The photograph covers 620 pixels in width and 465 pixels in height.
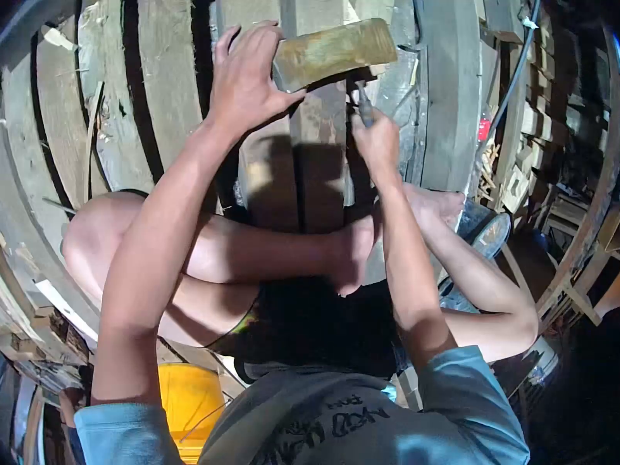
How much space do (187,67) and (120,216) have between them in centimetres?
18.3

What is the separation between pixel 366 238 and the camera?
408mm

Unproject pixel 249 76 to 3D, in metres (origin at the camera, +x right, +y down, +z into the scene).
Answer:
(-0.063, -0.163, 0.205)

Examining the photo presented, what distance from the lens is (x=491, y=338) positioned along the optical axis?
1.081ft

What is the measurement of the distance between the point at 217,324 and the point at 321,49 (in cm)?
36.2

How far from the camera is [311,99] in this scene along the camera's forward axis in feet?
0.94

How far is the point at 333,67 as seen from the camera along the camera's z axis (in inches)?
9.03

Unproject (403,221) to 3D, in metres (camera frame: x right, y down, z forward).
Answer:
(0.136, -0.017, 0.329)

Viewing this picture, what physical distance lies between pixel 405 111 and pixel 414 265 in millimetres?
368

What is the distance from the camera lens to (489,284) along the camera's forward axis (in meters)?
0.37

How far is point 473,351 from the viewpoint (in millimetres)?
214

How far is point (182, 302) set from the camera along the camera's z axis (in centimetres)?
24.5

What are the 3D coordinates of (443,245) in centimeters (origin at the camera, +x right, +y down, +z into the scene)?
(27.2, 2.6, 43.0)

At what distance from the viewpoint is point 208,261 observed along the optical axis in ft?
0.88

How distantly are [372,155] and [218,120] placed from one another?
231mm

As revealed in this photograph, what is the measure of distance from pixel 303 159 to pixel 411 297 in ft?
0.83

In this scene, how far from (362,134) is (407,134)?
0.23 metres

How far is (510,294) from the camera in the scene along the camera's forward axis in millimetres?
350
